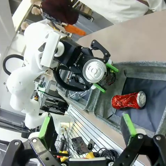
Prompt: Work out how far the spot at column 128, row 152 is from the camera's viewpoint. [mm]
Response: 75

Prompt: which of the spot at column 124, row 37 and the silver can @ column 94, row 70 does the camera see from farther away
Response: spot at column 124, row 37

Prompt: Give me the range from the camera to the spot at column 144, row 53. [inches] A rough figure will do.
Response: 18

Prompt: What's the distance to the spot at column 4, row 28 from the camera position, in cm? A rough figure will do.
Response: 328

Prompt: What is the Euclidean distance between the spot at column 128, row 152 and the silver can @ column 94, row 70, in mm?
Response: 231

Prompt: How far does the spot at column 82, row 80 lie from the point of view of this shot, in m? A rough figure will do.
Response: 0.35

